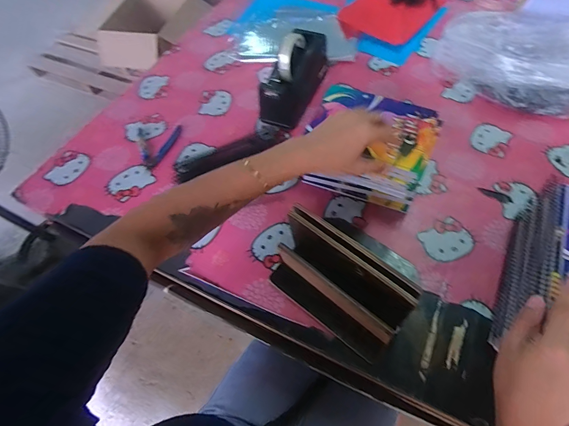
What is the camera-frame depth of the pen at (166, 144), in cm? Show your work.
Opposite edges: (182, 127), (152, 166)
True size across the line of sight ~ 9.6 cm
Size in the image = sqrt((182 - 152)**2 + (166 - 127)**2) = 49 px
Focal length ~ 330 px
Depth = focal length * true size / size in the image = 330 * 9.6 / 49 = 64.7 cm
